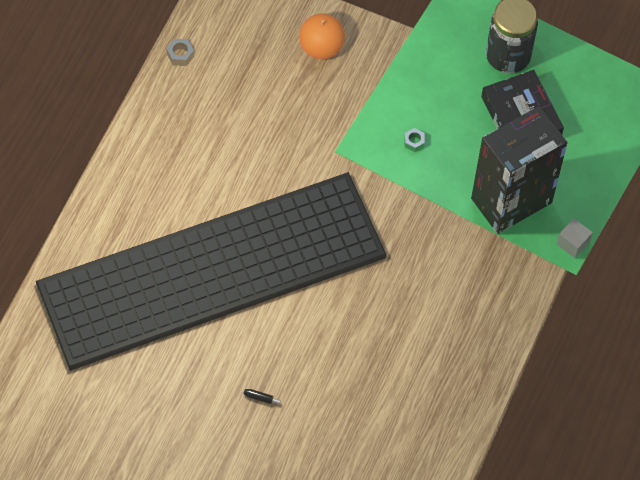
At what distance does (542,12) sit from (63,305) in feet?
4.639

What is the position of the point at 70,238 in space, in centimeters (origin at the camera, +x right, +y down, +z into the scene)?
(-32.4, -0.2, 297.8)

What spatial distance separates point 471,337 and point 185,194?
421 mm

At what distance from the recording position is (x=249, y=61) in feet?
10.173

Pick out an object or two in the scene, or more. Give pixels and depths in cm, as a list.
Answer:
- nut [183, 58]: 308.1 cm
- box [518, 169]: 284.5 cm

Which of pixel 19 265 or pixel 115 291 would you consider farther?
pixel 19 265

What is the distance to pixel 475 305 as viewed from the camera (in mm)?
2950

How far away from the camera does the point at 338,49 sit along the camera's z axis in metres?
3.076

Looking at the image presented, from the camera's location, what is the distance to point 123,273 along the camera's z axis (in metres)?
2.939

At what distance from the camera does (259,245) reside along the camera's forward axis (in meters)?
2.961

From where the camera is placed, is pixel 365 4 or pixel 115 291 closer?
pixel 115 291

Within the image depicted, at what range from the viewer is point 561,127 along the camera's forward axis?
303.5 cm

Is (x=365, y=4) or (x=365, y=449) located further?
(x=365, y=4)

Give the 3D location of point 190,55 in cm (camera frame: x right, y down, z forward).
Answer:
(-17.4, -24.8, 308.6)

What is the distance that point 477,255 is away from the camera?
2.981 m

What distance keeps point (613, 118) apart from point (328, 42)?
39.6cm

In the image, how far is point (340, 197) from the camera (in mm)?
2995

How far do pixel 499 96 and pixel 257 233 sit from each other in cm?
37.8
